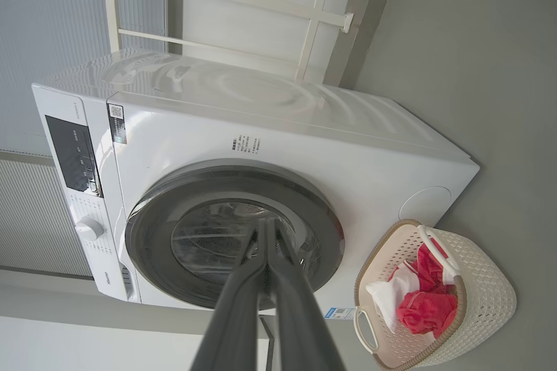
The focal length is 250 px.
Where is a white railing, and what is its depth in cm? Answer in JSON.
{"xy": [314, 14], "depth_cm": 105.7}
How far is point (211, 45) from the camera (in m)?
1.208
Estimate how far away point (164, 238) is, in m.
0.543
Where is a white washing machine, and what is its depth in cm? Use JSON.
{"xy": [202, 146], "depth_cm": 44.7}
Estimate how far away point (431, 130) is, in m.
0.614
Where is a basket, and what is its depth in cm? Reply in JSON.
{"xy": [404, 351], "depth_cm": 53.8}
